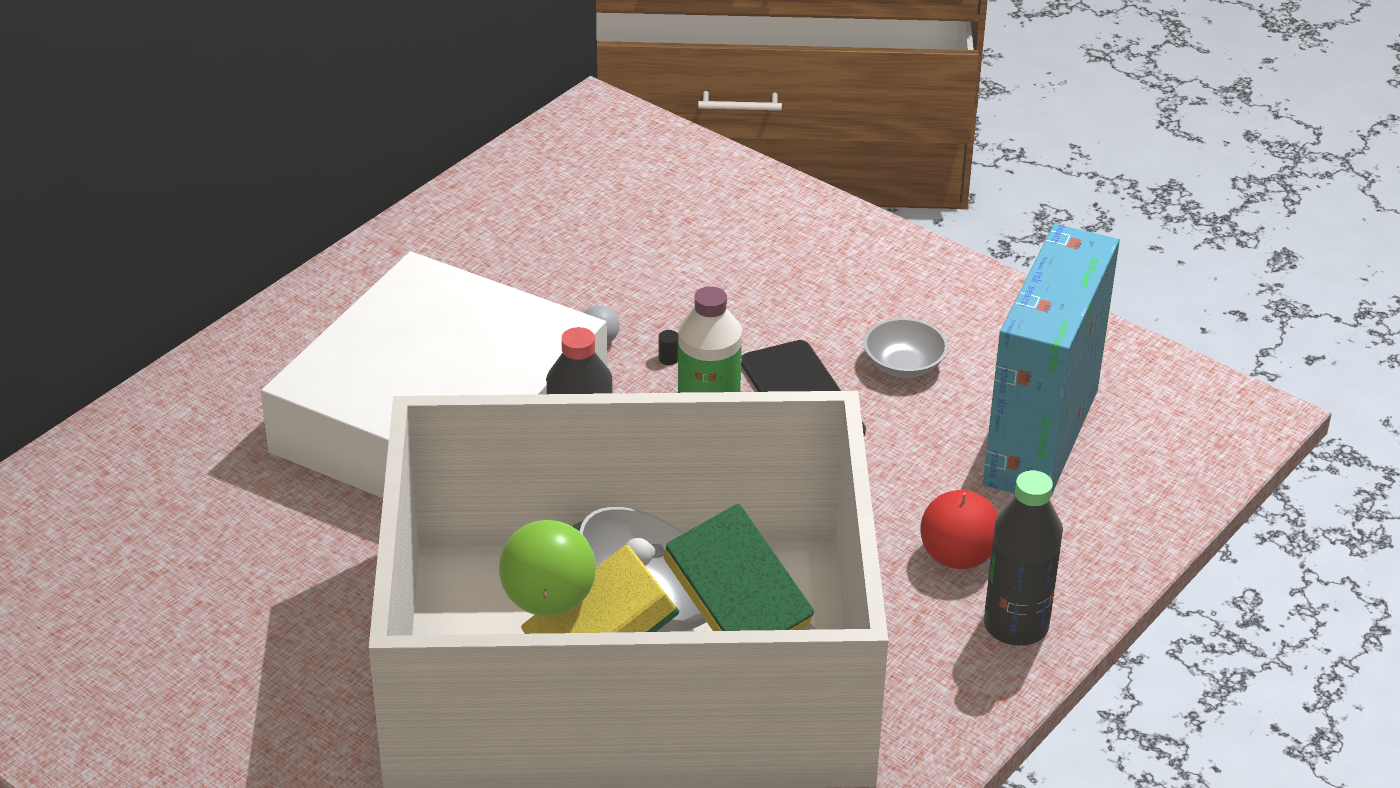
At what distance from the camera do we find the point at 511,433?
2.185 metres

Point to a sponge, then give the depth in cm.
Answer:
(736,576), 208.7 cm

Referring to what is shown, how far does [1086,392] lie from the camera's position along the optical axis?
2379 mm

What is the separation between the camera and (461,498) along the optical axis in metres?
2.232

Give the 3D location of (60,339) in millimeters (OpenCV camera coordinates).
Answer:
(-594, -51, 2351)

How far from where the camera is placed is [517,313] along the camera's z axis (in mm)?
2409

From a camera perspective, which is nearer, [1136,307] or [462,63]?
[462,63]

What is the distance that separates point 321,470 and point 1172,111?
2120 millimetres

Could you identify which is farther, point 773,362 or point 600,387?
point 773,362

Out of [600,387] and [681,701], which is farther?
[600,387]

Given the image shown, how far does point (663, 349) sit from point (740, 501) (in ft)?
0.880

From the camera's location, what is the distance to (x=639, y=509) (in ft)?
7.371

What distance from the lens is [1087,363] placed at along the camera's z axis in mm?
2337

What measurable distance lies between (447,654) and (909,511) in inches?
21.32

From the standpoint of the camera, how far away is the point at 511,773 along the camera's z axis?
2.038 m

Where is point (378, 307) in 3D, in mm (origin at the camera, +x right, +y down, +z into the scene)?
(-307, -83, 2414)

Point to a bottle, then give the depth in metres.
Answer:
(1024, 563), 2.124 metres

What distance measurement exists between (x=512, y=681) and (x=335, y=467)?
0.436 m

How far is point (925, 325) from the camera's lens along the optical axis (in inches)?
97.89
